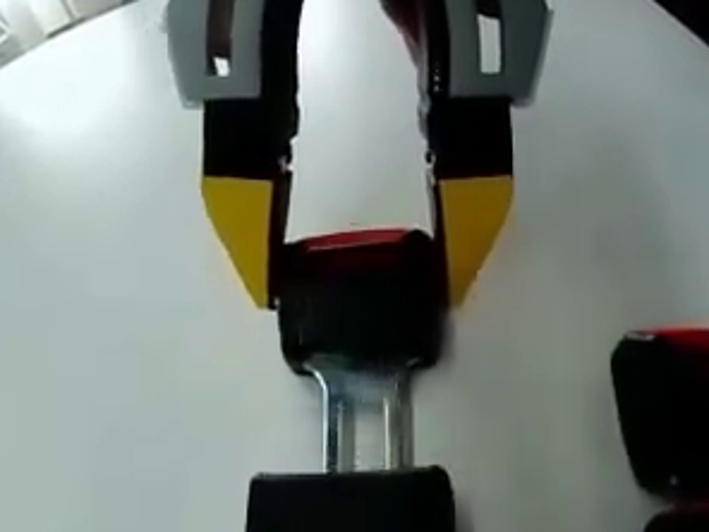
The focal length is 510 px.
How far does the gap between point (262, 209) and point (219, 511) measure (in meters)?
0.09

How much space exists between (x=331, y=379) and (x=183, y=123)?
0.648 ft

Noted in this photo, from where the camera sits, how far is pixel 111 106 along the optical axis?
0.32m

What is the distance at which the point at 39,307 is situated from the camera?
20.1 cm

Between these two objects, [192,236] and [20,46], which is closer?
[192,236]

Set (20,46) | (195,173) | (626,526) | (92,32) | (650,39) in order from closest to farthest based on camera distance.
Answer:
(626,526), (195,173), (650,39), (92,32), (20,46)

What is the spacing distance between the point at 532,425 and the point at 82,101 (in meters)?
0.38

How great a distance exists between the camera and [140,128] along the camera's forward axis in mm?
286

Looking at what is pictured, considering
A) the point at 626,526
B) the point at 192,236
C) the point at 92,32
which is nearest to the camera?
the point at 626,526

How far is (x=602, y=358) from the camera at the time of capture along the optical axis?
148 mm

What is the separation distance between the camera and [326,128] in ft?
0.81

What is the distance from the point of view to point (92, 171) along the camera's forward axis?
266mm

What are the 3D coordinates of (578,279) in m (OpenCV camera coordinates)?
(0.079, 0.001, 0.169)

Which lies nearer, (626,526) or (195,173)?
(626,526)

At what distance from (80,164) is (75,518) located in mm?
219

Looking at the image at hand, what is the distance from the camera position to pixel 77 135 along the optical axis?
0.31 m

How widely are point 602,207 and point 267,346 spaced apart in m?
0.14

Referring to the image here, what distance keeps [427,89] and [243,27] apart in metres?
0.05

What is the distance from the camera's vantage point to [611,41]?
29.6 cm

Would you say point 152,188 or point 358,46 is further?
point 358,46

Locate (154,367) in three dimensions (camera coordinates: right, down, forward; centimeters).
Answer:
(-7.1, 3.4, 16.9)

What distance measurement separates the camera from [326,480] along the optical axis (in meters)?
0.10

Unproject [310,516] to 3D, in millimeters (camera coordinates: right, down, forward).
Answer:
(-10, 53, 98)
